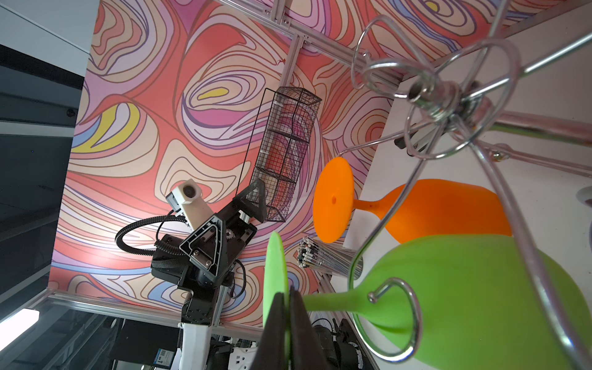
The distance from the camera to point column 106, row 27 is 23.8 inches.
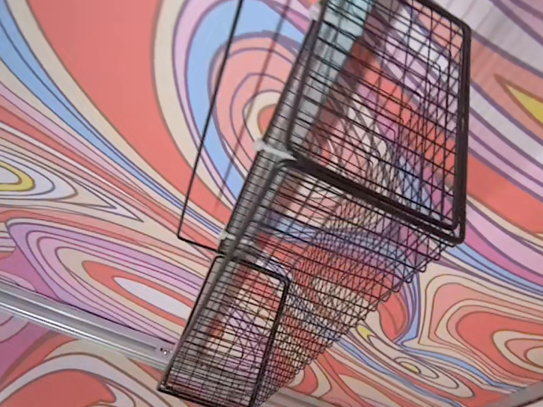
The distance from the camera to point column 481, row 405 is 29.8 inches.
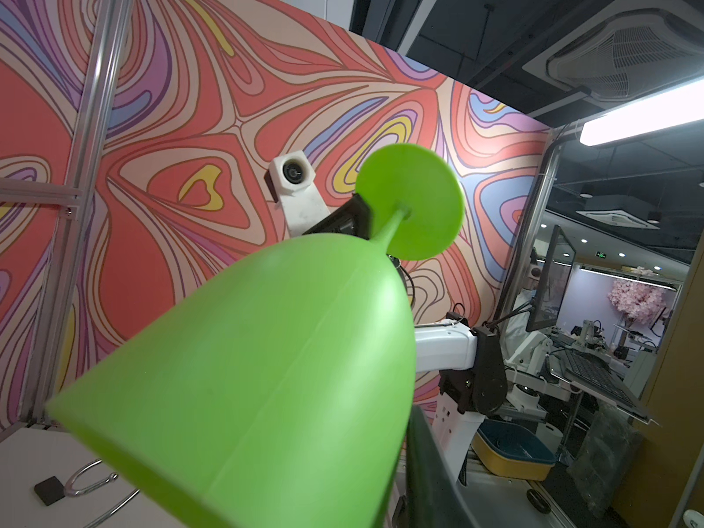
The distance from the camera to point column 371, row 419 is 2.6 inches.
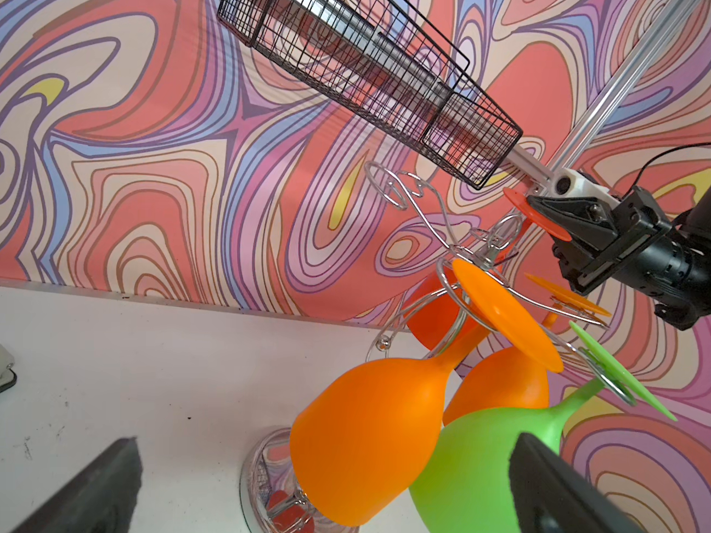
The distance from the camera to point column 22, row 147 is 15.0 inches.
